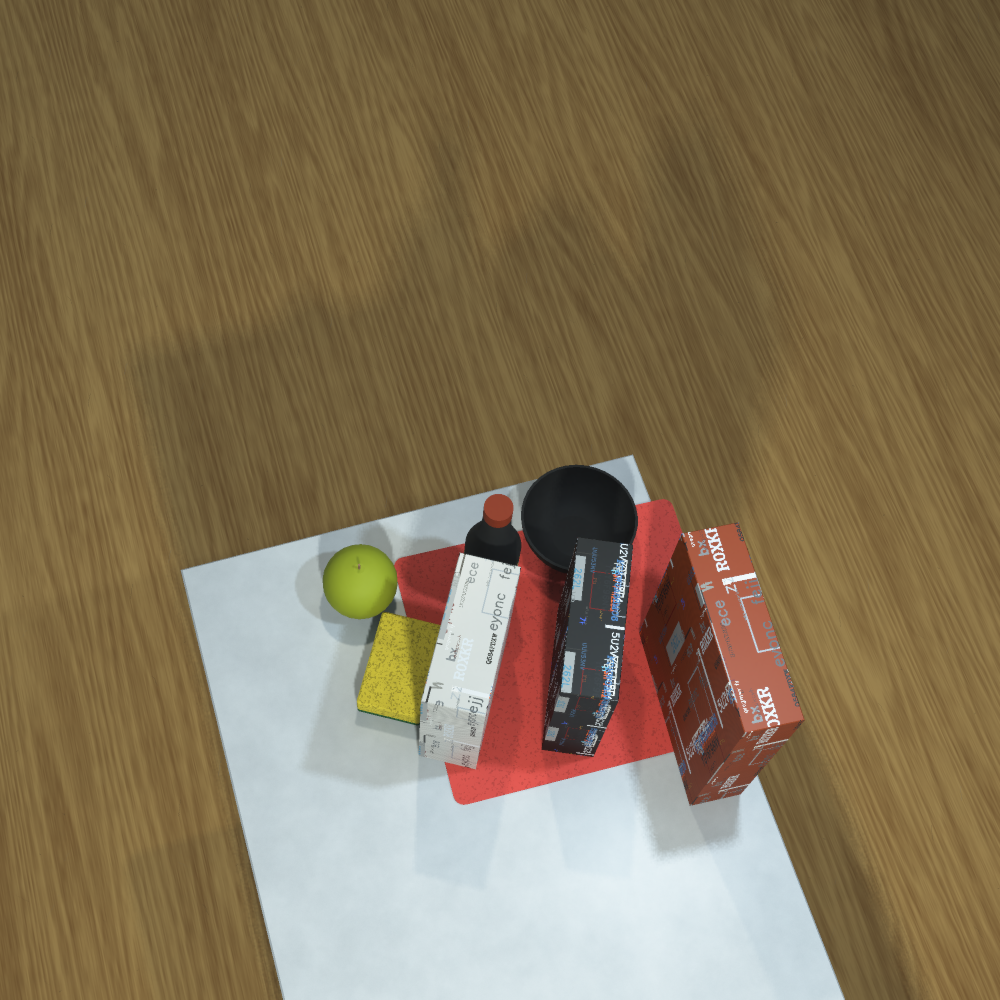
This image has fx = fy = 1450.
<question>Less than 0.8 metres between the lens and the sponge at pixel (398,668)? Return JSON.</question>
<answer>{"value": false}</answer>
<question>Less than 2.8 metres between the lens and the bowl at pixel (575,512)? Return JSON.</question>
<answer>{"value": true}</answer>
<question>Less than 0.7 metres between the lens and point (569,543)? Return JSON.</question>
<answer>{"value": false}</answer>
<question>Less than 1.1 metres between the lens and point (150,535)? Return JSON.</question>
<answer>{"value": false}</answer>
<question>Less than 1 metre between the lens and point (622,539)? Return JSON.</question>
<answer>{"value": false}</answer>
